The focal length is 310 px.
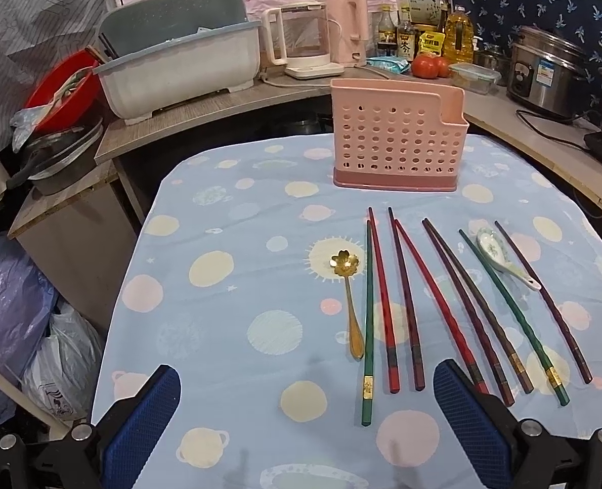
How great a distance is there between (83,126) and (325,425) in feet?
2.85

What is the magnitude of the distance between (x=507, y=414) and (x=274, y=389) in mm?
195

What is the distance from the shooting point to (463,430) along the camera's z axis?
0.256 ft

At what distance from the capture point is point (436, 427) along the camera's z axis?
7.49 inches

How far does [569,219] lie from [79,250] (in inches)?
42.47

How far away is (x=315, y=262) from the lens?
33.4cm

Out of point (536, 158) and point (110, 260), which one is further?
point (110, 260)

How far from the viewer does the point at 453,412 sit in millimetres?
87

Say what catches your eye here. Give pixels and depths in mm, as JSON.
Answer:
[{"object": "gold flower spoon", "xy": [350, 294], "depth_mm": 298}, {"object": "dish rack tub", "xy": [182, 71], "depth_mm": 606}, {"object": "pink perforated utensil holder", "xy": [396, 138], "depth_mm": 382}, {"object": "white ceramic spoon", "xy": [502, 261], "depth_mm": 308}, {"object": "blue spotted tablecloth", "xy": [228, 299], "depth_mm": 303}]

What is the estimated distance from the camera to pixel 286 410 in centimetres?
21.5

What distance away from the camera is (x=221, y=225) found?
0.40 meters

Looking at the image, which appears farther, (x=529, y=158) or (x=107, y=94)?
(x=107, y=94)

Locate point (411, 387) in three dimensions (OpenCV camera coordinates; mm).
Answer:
(89, 113, 219)

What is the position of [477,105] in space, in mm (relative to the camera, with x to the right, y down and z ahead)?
(455, -375, 663)

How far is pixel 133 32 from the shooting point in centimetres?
63.1

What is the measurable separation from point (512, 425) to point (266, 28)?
898 millimetres

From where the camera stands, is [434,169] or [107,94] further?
[107,94]

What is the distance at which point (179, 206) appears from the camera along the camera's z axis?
443mm
